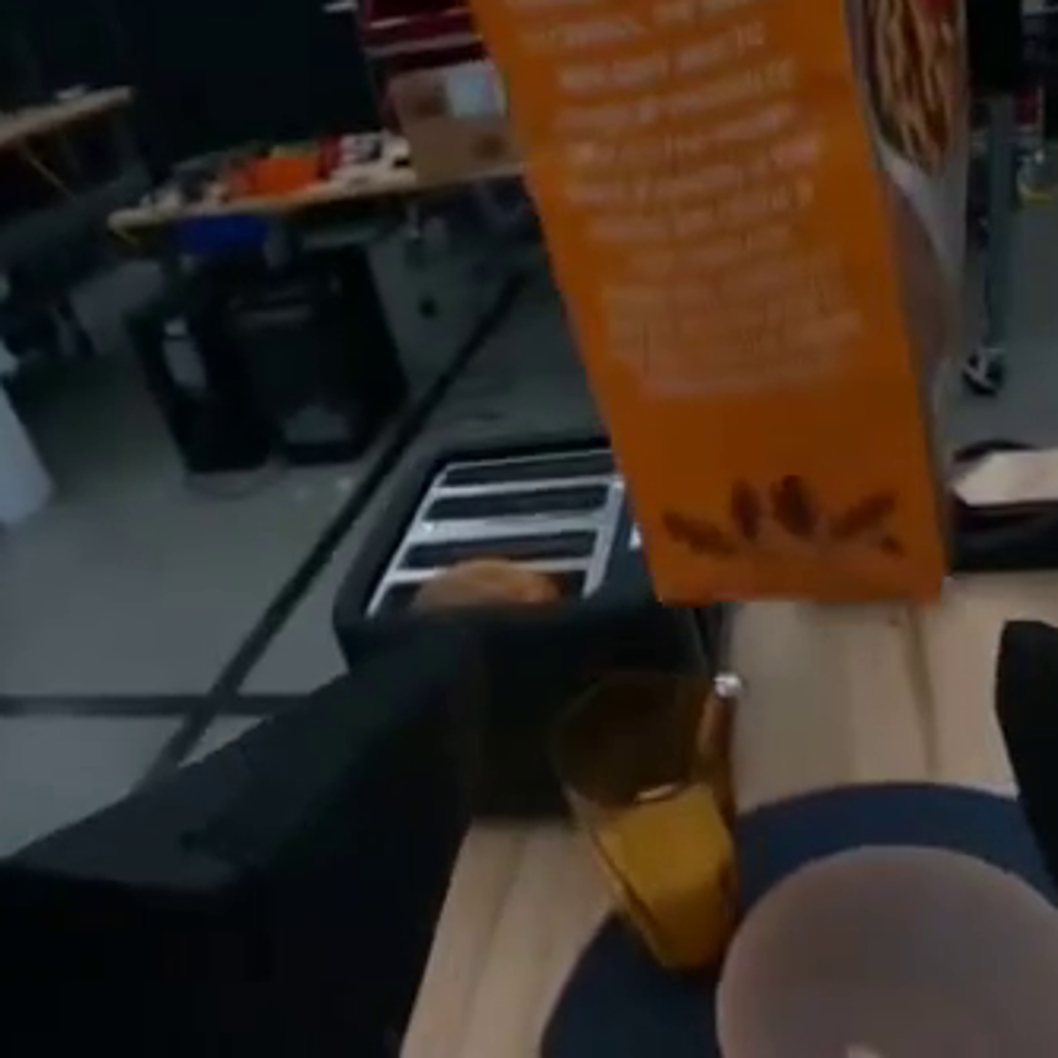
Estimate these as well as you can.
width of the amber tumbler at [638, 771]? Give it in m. Roughly 0.073 m
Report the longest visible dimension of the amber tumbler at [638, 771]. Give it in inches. Roughly 6.5 in
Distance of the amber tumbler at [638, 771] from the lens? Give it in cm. Roughly 53.1 cm
